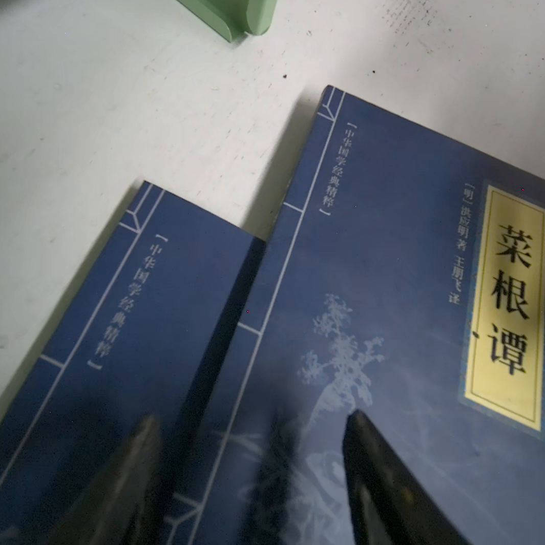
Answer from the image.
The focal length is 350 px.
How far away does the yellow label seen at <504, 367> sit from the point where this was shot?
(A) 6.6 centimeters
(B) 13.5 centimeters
B
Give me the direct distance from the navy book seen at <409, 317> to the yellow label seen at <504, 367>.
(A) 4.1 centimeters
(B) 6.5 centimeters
A
